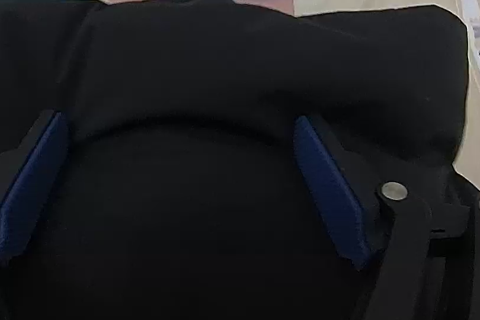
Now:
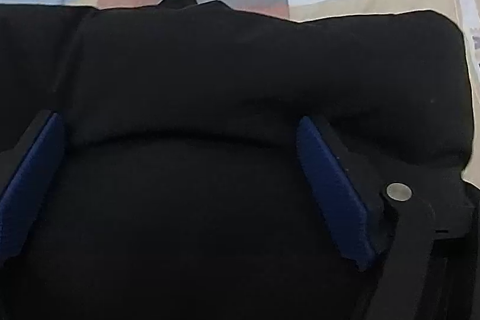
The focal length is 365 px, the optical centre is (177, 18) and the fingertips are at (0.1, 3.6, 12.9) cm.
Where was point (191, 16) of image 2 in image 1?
[196, 9]
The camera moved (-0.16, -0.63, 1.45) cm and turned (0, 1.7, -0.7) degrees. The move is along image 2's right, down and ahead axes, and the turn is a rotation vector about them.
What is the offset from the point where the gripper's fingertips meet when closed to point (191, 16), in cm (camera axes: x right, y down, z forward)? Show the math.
In image 1: (196, 9)
Lens distortion: small
With the camera's turn undone = (196, 9) rotated by (0, -1.7, 0.7) degrees = (185, 9)
Shift in y = 9 − 16 = -7 px, too small to triangulate
Estimated depth ≈ 13.2 cm
Right of the camera = (x − centre x) × depth / focal length = (191 − 177) × 13.2 / 365 = 0.5 cm
Down from the camera = (y − centre y) × depth / focal length = (16 − 18) × 13.2 / 365 = -0.1 cm
From the fingertips = (right, down, depth) − fingertips = (0.5, -0.1, 13.2) − (0.1, 3.6, 12.9) = (0.4, -3.7, 0.3) cm
If I closed now, would that point be between the fingertips? no
